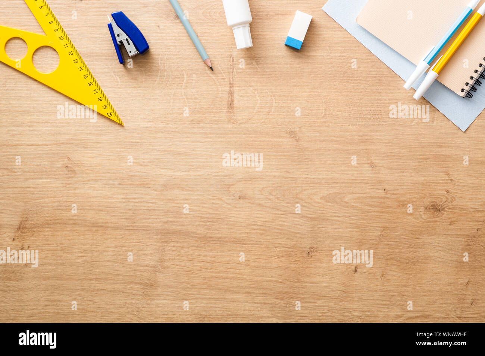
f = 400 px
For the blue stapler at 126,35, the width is 2.9cm.
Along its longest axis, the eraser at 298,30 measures 3.7cm.
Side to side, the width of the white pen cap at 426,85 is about 0.8cm.
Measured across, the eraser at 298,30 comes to 1.7cm.
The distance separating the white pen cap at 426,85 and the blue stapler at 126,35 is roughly 30.8cm.
